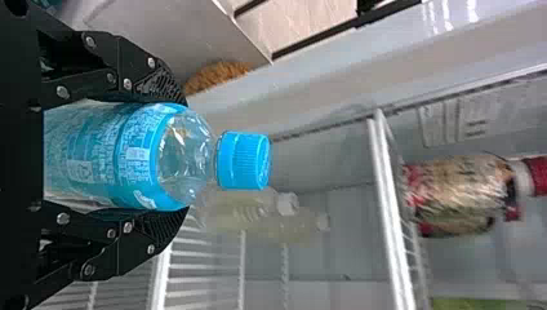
<question>A hand sweeping in sideways from the left side of the frame would come level with which one first, the blue cap at (244, 156) or the blue-capped bottle at (137, 155)?</question>
<answer>the blue-capped bottle</answer>
<question>To slide the blue-capped bottle at (137, 155) horizontally in the image until it touches the blue cap at (244, 156), which way does the blue-capped bottle at (137, 155) move, left or right?</question>
<answer>right</answer>
